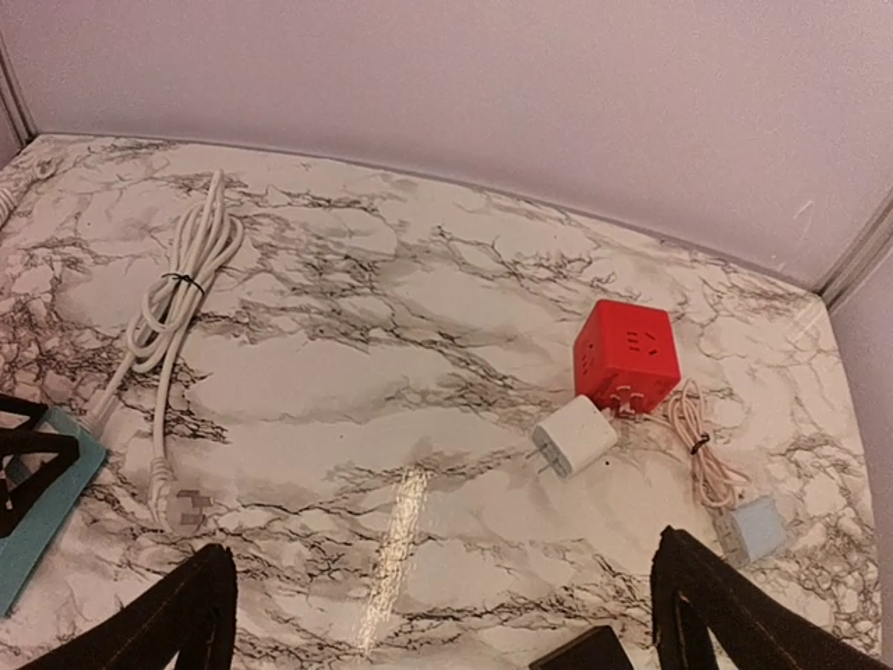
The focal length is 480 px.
(1) Estimate how far from the lens the white cube socket seen at column 572, row 436 is.
Solution: about 29.8 centimeters
(2) What's the camera's distance to the red socket cube?
Solution: about 30.3 centimeters
(3) How wide does the white cube socket seen at column 572, row 436 measure?
Solution: about 4.7 centimeters
